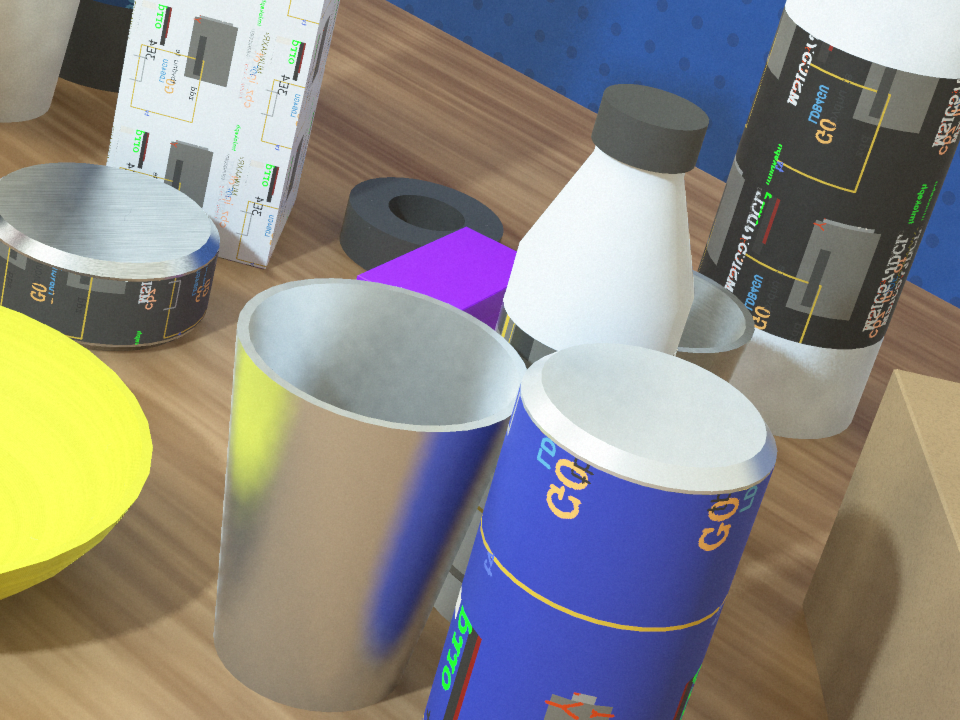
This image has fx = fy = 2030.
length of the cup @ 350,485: 12 cm.
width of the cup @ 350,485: 7 cm.
